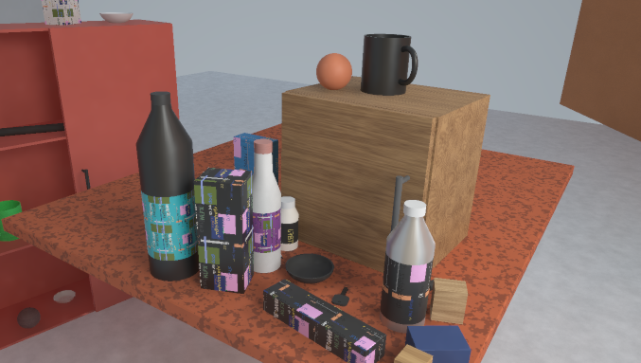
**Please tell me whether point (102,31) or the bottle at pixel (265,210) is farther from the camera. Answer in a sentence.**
Point (102,31) is farther.

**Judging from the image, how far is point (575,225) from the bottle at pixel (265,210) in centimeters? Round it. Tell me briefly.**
Around 222 cm, point to point.

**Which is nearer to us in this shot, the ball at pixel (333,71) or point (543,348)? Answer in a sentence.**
It's the ball at pixel (333,71).

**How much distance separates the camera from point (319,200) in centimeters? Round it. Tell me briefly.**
Close to 92 cm.

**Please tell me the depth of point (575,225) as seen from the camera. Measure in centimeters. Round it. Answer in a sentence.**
Point (575,225) sits about 256 cm away.

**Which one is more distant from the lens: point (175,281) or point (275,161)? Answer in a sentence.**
Point (275,161) is further.

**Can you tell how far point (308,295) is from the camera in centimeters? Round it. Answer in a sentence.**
Point (308,295) sits about 75 cm away.

